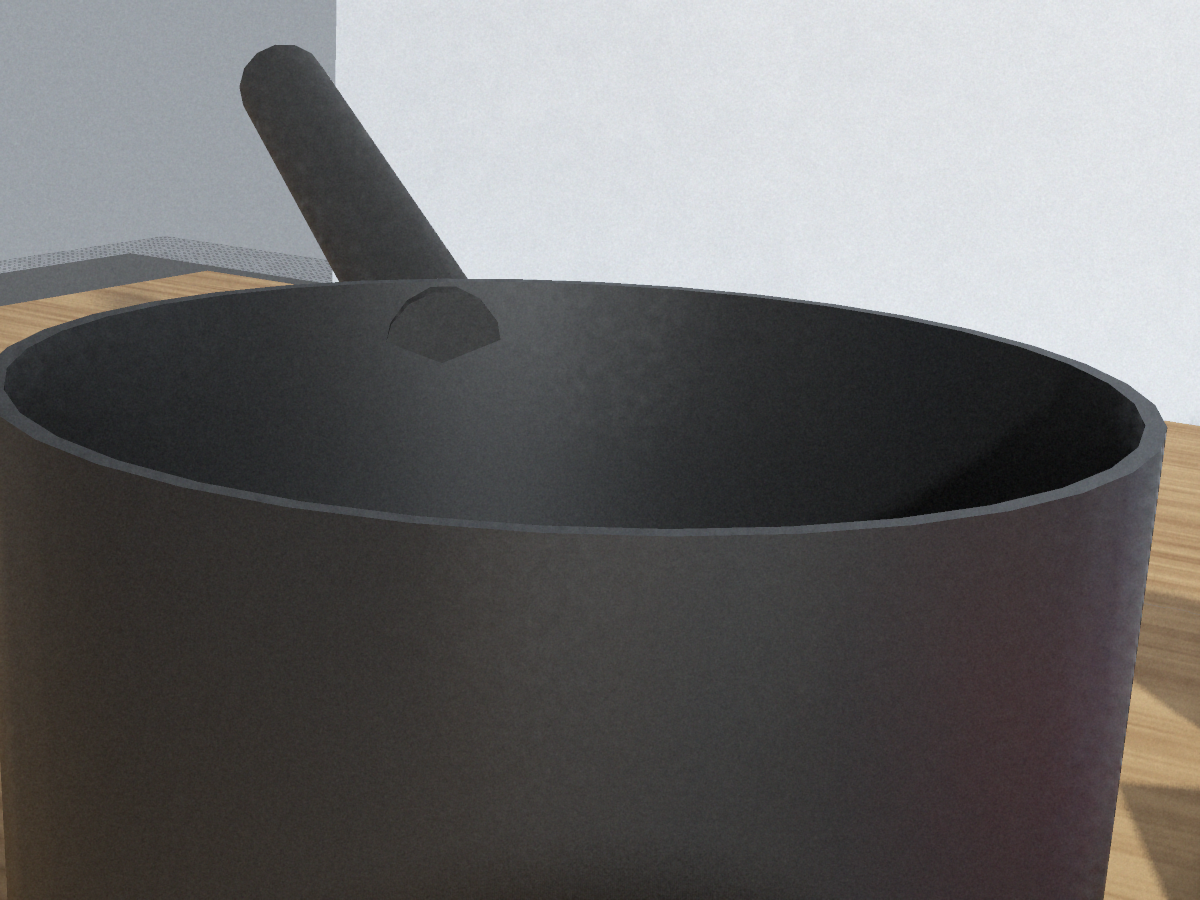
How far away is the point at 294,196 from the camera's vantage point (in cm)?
48.9

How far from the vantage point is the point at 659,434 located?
414 mm

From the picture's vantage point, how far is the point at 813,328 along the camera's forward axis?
0.399m

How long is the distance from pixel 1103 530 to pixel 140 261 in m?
3.047

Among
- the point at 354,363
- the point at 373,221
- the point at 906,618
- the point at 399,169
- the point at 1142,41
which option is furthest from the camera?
the point at 399,169

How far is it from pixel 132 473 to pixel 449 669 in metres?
0.046

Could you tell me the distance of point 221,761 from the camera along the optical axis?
0.872ft

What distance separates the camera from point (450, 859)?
0.259 m

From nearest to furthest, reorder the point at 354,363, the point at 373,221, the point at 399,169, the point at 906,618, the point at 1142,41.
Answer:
the point at 906,618, the point at 354,363, the point at 373,221, the point at 1142,41, the point at 399,169

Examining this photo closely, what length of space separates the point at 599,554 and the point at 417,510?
0.168 metres

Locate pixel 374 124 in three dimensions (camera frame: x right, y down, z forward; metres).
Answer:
(-0.105, -0.152, 1.039)

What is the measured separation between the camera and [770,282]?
3.105 feet

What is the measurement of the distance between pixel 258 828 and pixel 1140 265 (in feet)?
2.154

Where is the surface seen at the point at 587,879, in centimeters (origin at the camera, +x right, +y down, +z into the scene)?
(-0.1, 5.0, 25.9)

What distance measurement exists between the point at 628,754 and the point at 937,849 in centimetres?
4.4

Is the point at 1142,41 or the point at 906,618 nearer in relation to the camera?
the point at 906,618

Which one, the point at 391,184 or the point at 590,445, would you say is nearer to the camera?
the point at 590,445

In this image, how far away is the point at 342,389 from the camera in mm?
401

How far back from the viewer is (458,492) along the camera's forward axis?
41.4cm

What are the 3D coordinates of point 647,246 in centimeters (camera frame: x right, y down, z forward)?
(2.1, -8.9, 97.5)

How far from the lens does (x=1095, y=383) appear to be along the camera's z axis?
1.134 ft
